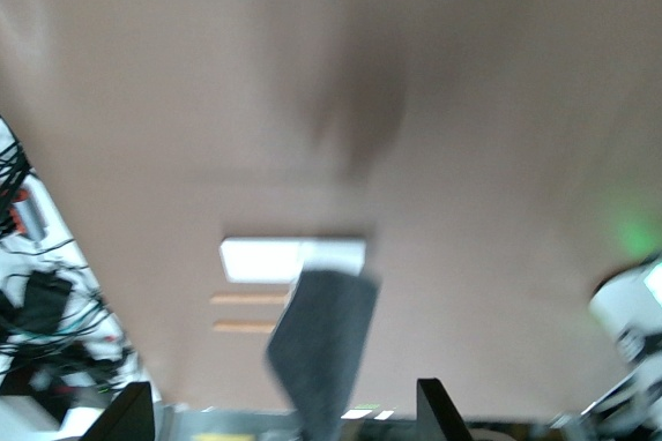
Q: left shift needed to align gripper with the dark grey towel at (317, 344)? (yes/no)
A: No.
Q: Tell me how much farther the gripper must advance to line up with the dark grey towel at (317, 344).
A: 211 millimeters.
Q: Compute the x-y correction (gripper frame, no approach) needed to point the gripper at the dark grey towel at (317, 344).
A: Right 14 millimeters and down 69 millimeters.
